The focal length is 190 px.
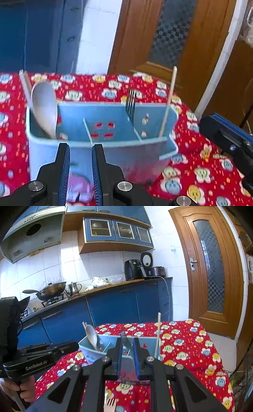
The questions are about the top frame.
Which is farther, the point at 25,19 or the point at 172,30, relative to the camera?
the point at 172,30

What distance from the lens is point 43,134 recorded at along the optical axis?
0.19 meters

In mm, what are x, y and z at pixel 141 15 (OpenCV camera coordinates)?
(143, -655, 1346)

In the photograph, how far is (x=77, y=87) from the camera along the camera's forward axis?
1.434 feet

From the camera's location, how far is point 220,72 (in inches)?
54.73

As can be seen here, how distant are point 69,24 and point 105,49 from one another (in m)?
0.41

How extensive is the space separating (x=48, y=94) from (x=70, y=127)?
2.15 inches

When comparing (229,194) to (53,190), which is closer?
(53,190)

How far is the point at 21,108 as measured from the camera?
0.32 metres

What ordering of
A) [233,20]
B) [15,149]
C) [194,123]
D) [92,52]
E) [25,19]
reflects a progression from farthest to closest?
[92,52], [233,20], [25,19], [194,123], [15,149]

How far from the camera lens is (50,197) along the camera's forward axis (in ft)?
0.23

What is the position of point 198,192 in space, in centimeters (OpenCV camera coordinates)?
(12.8, 14.5, 27.9)

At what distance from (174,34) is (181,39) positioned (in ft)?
0.23

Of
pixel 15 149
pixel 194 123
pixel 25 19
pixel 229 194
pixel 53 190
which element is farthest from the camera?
pixel 25 19

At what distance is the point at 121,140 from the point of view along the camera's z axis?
0.25 m

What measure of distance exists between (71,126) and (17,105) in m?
0.18

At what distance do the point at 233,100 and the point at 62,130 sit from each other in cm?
132.5

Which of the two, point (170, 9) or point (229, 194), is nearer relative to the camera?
point (229, 194)

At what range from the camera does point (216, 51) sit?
1384mm

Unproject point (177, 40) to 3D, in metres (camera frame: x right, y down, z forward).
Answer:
(0.419, -0.477, 1.419)

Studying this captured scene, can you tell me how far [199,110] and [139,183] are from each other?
1522 mm

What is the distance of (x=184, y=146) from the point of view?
0.37 m

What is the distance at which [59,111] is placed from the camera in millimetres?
205
